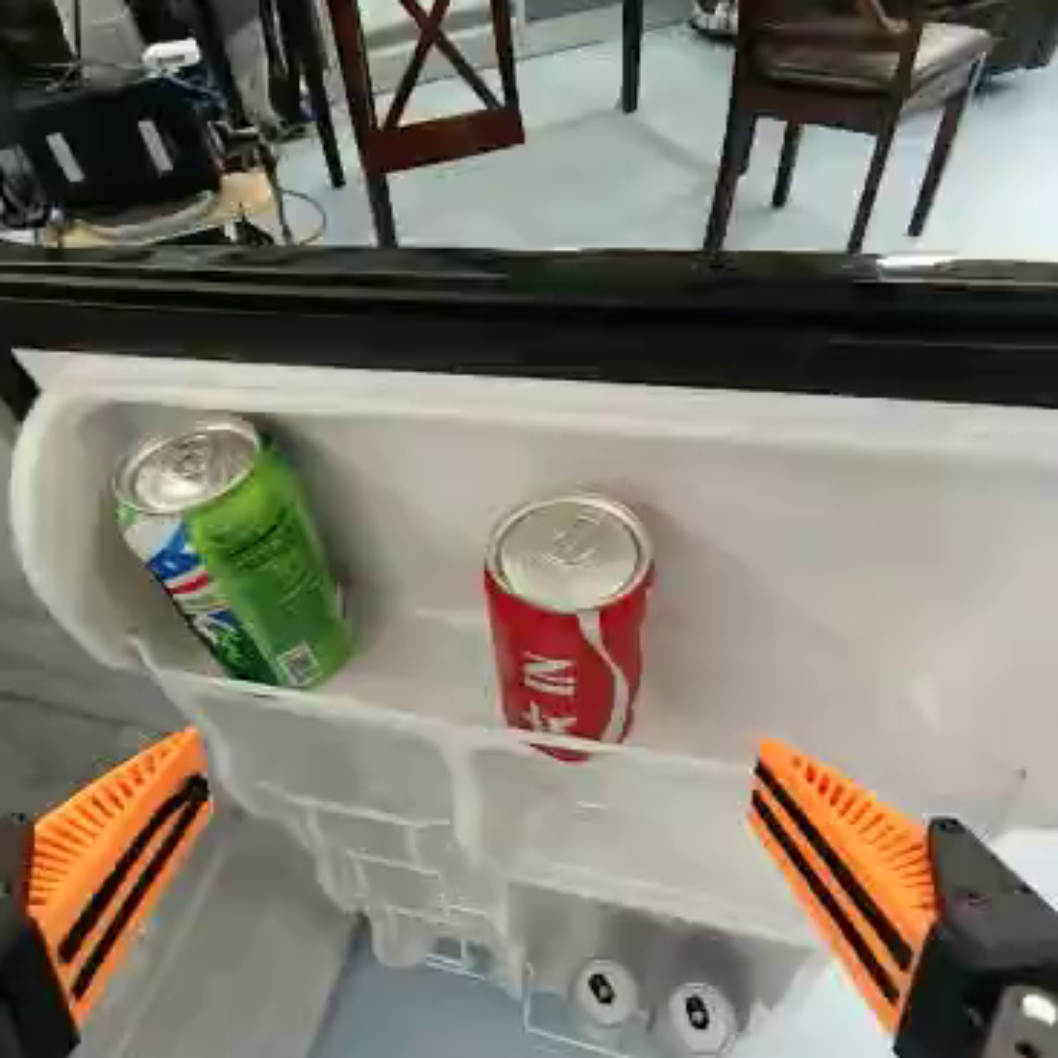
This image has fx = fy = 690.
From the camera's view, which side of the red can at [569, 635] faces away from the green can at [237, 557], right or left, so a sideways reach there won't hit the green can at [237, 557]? right
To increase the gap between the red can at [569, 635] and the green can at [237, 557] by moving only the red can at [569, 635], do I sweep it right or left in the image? right
